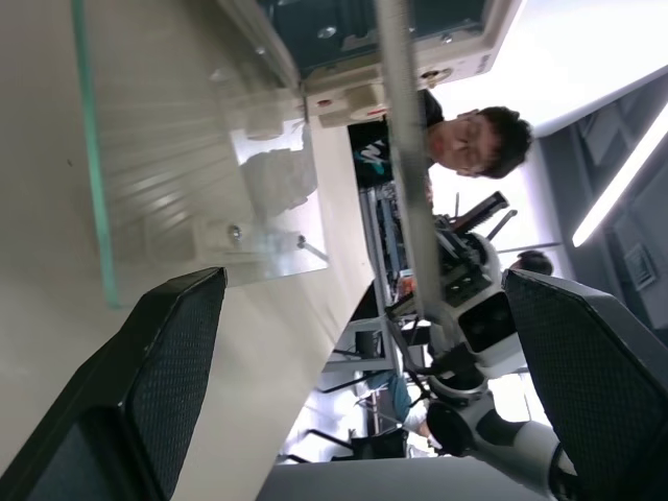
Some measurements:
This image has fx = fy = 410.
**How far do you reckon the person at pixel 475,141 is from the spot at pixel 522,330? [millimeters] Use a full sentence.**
distance from the person at pixel 475,141 to the spot at pixel 522,330 is roughly 983 mm

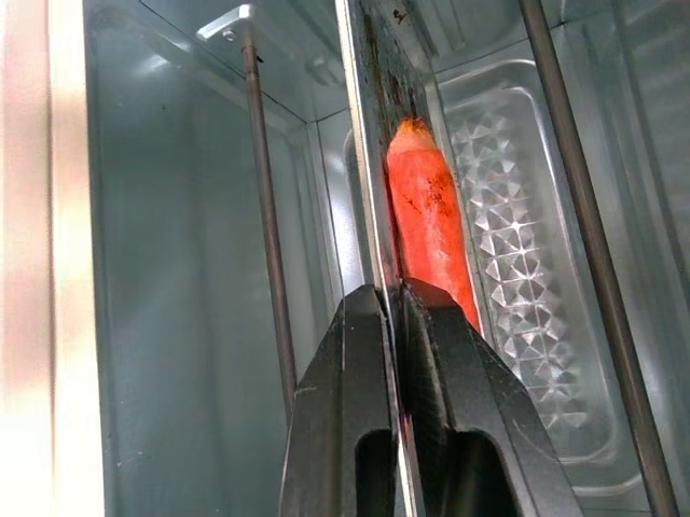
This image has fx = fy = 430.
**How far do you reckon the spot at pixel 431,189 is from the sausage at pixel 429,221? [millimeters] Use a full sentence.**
distance from the spot at pixel 431,189 to the sausage at pixel 429,221 is roughly 8 mm

